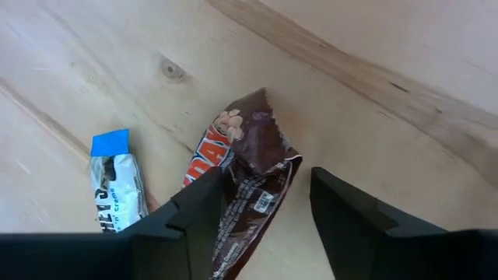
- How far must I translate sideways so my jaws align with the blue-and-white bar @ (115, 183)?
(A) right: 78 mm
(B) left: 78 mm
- B
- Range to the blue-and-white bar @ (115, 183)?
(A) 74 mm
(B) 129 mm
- B
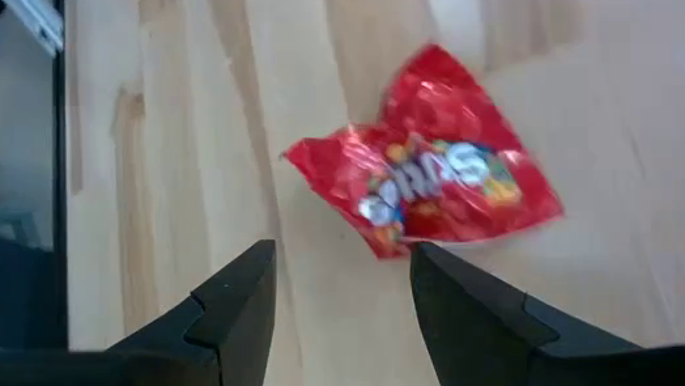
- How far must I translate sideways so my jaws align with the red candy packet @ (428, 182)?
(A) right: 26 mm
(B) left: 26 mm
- A
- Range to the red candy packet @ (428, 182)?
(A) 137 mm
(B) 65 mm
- A
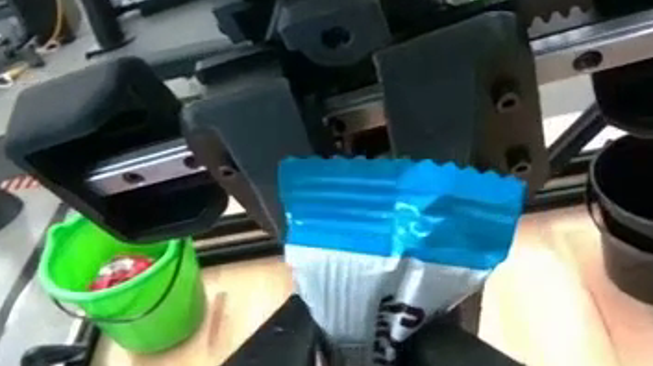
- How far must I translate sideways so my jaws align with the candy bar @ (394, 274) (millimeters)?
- right: 3 mm
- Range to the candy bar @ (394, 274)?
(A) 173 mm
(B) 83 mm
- B
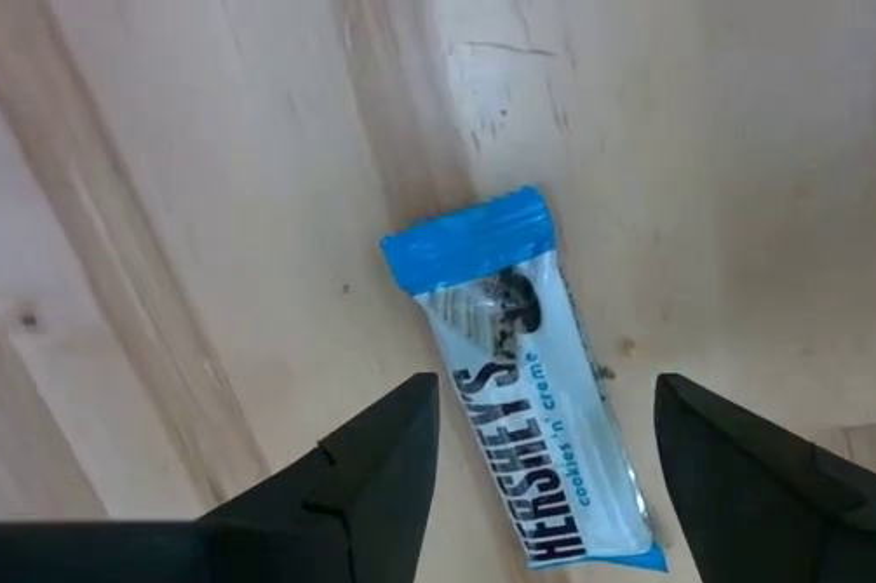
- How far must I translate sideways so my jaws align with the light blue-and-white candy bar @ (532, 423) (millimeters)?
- left: 5 mm
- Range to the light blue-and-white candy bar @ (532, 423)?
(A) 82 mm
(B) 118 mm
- B
